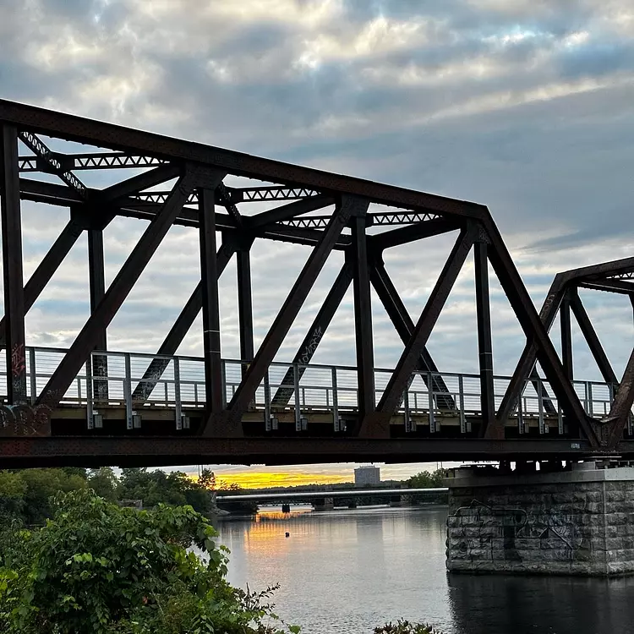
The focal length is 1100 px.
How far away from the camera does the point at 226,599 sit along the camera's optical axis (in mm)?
14906

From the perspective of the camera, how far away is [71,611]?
14180mm

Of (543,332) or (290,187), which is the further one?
(543,332)

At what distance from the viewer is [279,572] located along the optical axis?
5656 cm

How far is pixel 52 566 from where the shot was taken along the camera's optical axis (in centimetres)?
1415

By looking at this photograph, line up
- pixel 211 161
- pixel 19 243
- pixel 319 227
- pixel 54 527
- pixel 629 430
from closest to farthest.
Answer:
pixel 54 527
pixel 19 243
pixel 211 161
pixel 319 227
pixel 629 430

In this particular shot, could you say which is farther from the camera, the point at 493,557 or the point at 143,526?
the point at 493,557

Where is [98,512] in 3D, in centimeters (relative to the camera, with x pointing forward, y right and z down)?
(1470, -291, 261)

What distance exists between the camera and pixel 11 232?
79.3 feet

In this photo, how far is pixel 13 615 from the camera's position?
14.2 m

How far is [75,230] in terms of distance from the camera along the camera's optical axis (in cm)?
3175

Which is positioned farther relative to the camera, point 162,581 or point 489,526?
point 489,526

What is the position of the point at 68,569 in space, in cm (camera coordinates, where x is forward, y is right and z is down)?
(1414, -319, 323)

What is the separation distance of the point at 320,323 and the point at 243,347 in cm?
275

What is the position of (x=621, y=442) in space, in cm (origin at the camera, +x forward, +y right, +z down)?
(4569, 1262, 520)

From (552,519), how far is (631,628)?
11.4 m

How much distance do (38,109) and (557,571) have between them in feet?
86.4

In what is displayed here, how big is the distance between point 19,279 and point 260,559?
48.4m

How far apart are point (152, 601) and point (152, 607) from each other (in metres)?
0.33

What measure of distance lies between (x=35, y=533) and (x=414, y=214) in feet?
76.7

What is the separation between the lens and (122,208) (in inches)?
1318

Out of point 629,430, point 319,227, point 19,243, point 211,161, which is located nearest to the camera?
point 19,243

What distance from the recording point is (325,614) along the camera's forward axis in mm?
35562
